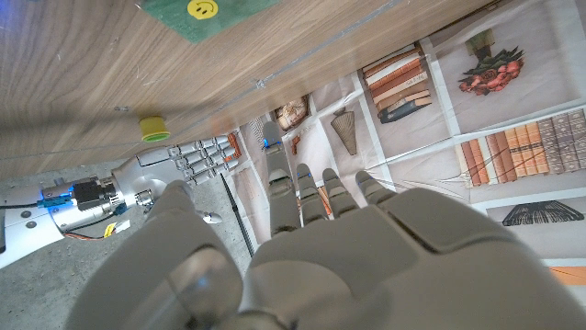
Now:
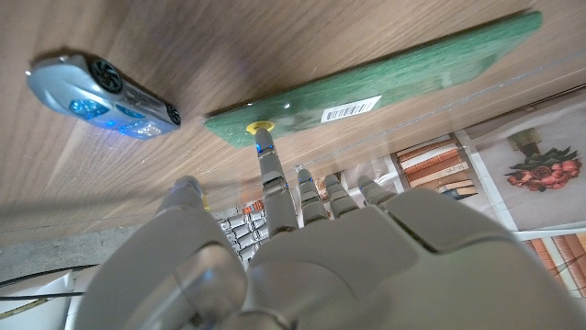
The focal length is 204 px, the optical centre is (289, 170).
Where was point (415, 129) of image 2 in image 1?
[376, 30]
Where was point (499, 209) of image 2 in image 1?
[448, 115]
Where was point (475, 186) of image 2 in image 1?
[431, 95]
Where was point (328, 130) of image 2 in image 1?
[275, 21]
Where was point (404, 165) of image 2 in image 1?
[369, 80]
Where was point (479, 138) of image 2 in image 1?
[441, 44]
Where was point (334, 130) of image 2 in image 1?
[283, 22]
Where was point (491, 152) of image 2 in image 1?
[449, 58]
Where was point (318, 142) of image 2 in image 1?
[270, 43]
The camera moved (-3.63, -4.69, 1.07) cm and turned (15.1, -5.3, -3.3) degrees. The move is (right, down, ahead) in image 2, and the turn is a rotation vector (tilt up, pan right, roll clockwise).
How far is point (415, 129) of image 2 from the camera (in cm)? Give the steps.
In image 1: (376, 30)
Lens distortion: small, but non-square pixels can throw off triangulation
Estimated depth ≈ 38.5 cm
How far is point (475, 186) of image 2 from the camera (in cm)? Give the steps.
In image 1: (431, 95)
Lens distortion: small, but non-square pixels can throw off triangulation
Estimated depth ≈ 46.5 cm
